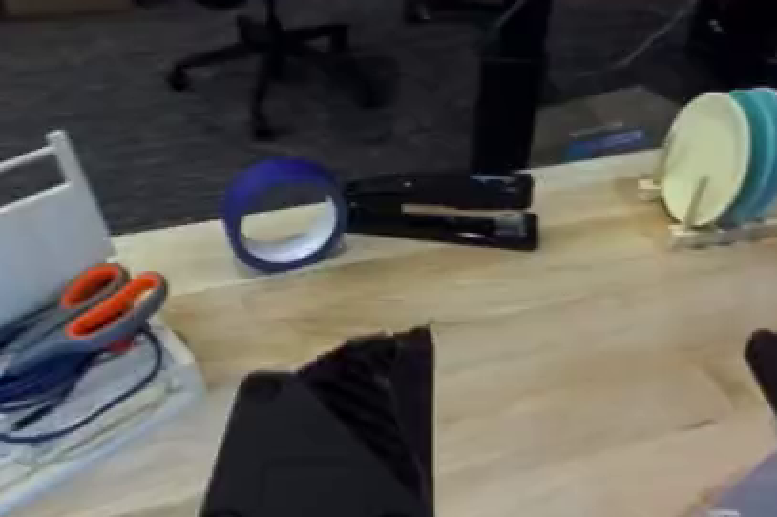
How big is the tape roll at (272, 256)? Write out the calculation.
True span ≈ 9.4 cm
Edge pixels: (226, 230), (342, 197)
Apparent span = √((342 − 226)² + (230 − 197)²) = 121 px
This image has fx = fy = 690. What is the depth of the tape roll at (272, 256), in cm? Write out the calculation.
Distance from the camera = focal length × true span ÷ apparent span = 690 × 9.4 ÷ 121 = 53.6 cm
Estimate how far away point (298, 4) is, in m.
2.985
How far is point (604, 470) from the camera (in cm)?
46.8
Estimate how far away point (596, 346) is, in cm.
54.3
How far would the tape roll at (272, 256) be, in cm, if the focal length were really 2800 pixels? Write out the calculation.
Distance from the camera = focal length × true span ÷ apparent span = 2800 × 9.4 ÷ 121 = 217.5 cm
